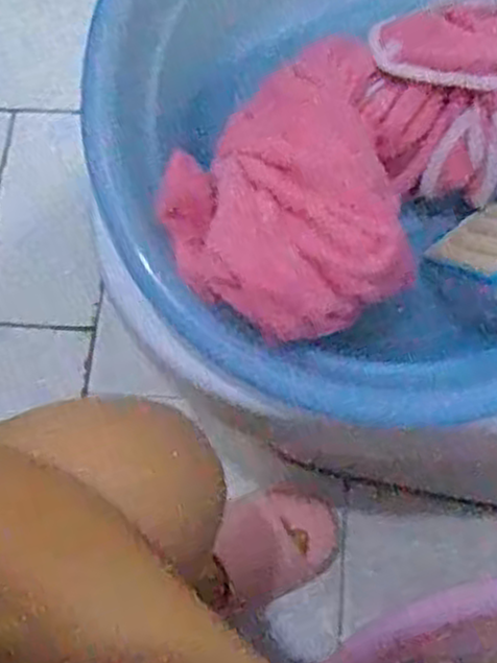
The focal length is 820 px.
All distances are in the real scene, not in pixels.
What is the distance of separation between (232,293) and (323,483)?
409 millimetres

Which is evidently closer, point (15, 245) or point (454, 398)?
point (454, 398)

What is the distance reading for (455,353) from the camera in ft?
1.66

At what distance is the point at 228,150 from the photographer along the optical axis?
19.66 inches

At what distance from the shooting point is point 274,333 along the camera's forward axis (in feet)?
1.60

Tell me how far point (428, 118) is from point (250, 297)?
0.17 metres

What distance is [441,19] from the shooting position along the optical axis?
0.49 metres

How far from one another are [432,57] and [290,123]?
10.1 cm

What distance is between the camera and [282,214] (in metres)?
0.47

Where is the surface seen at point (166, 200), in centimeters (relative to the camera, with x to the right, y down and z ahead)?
(-4.7, -7.6, 48.6)

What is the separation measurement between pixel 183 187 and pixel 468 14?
0.20 metres

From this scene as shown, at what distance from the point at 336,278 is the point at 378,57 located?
0.485ft

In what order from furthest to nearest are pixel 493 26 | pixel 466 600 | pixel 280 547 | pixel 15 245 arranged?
pixel 15 245, pixel 280 547, pixel 493 26, pixel 466 600

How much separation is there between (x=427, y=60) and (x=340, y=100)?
2.31 inches

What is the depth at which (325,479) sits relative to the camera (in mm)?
834

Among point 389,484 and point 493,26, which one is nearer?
point 493,26

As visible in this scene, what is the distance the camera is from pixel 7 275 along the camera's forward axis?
99.2 cm

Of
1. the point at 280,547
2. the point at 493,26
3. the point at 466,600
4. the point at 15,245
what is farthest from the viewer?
the point at 15,245

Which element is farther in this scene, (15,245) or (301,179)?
(15,245)

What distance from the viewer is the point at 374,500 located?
837mm

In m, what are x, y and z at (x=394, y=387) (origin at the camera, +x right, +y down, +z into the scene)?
(0.092, 0.035, 0.512)

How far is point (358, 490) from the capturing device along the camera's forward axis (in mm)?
836

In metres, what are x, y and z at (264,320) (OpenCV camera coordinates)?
(0.010, -0.007, 0.483)
